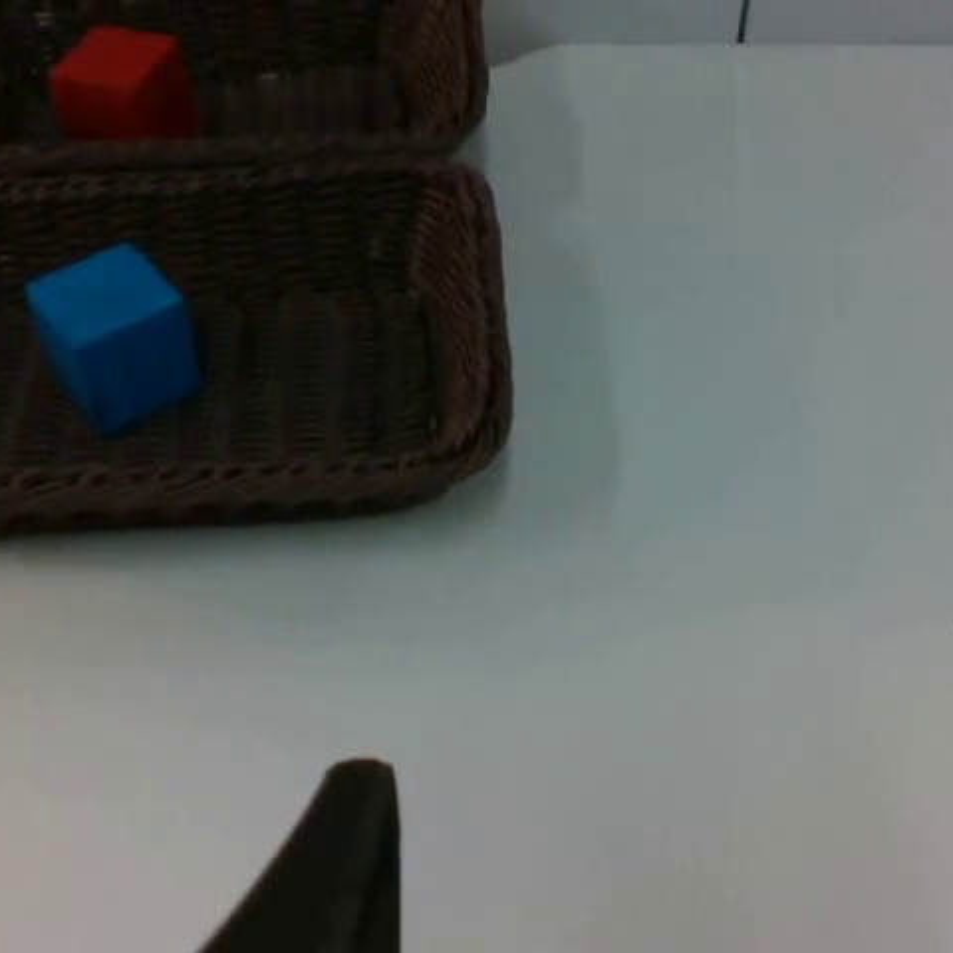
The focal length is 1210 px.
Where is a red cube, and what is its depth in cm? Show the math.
Location: (122, 84)
Opposite edges: (48, 83), (191, 83)
Size in pixels = 191 − 48 = 143 px
Actual size ≈ 7.1 cm
Depth = focal length × actual size / size in pixels = 1210 × 7.1 / 143 = 60.1 cm
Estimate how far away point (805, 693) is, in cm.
44.4
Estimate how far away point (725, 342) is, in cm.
56.6
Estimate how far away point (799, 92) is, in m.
0.694
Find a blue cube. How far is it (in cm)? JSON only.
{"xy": [112, 334], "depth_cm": 49.6}
